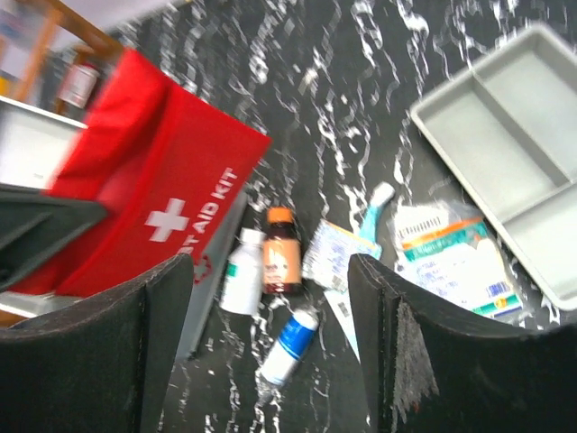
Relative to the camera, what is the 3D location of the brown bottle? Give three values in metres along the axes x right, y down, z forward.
(-0.008, 0.031, 0.401)
